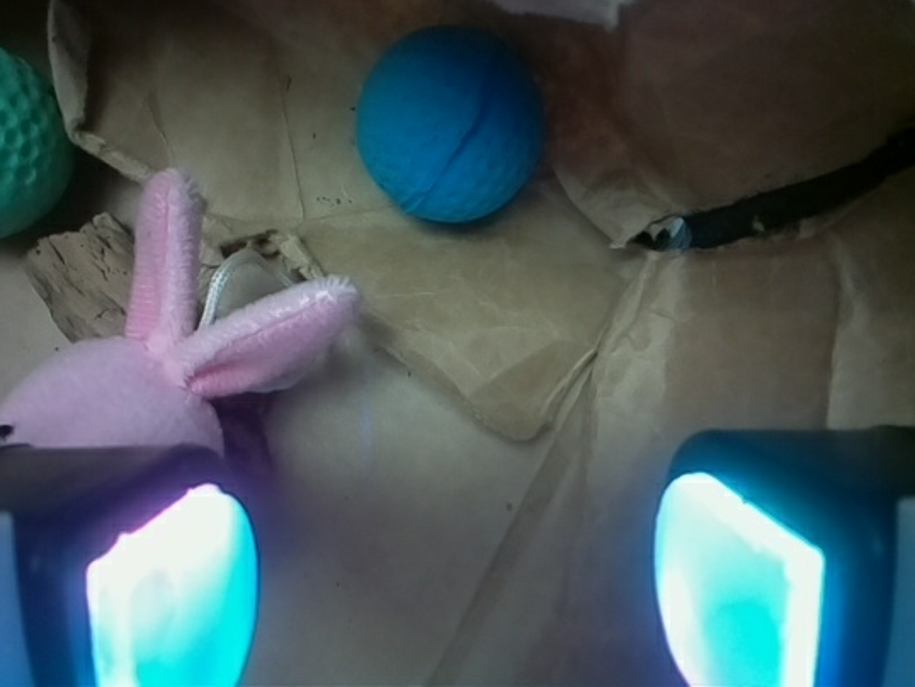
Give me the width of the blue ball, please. 39 mm
